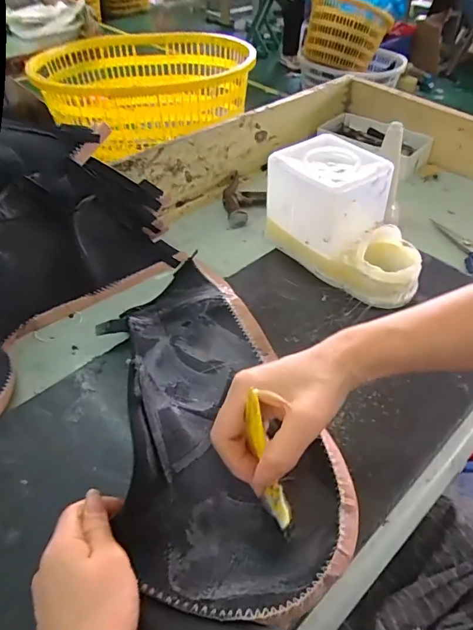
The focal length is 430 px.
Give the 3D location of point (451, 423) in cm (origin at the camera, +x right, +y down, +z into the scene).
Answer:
(19.5, 9.9, 39.3)

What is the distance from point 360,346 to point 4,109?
1.812 m

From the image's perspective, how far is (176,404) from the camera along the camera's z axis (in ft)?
1.335

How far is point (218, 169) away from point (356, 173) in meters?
0.308

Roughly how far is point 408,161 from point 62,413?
65.8 centimetres

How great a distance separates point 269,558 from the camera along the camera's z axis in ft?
1.044

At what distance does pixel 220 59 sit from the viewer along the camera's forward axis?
1.406 meters

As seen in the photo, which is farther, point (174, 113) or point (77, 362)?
point (174, 113)

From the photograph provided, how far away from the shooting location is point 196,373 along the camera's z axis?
43.7 centimetres

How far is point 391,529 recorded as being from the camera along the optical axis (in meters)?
0.370

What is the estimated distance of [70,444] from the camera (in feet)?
1.283

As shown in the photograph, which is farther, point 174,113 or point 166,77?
point 166,77

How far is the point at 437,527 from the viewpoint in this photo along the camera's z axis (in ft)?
1.425

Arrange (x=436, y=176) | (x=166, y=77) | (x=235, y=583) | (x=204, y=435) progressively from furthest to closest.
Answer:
1. (x=166, y=77)
2. (x=436, y=176)
3. (x=204, y=435)
4. (x=235, y=583)

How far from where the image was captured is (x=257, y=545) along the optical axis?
1.075 ft

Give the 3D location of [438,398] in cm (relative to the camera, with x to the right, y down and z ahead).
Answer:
(19.0, 7.8, 40.8)

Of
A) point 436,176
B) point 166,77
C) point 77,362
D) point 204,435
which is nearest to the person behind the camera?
point 204,435

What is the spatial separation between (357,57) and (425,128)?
2.014 meters

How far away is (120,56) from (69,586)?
5.189 ft

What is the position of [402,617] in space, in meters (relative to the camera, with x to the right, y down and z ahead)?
(0.145, 0.263, 0.378)

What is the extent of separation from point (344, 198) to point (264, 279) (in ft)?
0.440

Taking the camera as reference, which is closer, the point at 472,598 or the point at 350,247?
the point at 472,598

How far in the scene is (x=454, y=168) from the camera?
757mm
